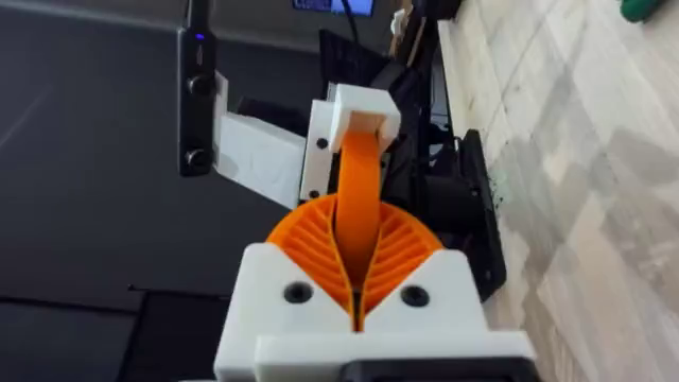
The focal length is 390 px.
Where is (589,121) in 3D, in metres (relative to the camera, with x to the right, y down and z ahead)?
(0.180, -0.047, 0.284)

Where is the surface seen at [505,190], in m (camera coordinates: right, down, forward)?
(0.164, 0.005, 0.394)

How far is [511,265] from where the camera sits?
0.36 metres

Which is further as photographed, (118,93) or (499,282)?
(118,93)

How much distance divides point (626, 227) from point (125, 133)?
3.18 metres

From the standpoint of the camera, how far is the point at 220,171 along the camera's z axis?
341 millimetres

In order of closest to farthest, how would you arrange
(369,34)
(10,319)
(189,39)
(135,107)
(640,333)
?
(640,333) < (189,39) < (10,319) < (135,107) < (369,34)

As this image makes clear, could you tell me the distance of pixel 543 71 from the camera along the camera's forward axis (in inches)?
14.01

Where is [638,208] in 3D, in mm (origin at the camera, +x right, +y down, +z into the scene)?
(174, 14, 229)

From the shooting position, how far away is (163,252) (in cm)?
235.9

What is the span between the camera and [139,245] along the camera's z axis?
2369 millimetres

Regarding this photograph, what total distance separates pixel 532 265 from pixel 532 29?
0.770 feet

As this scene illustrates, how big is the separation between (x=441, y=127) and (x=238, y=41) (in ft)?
10.37

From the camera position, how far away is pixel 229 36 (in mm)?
3529

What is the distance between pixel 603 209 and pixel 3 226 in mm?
3097

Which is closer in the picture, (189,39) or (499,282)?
(189,39)

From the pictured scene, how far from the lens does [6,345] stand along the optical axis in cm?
199.7

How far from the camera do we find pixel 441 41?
725 millimetres

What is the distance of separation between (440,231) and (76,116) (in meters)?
3.28

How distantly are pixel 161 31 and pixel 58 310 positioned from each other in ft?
8.28

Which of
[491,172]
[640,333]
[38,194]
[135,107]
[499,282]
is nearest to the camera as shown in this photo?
[640,333]

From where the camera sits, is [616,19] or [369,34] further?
[369,34]

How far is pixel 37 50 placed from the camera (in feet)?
10.55
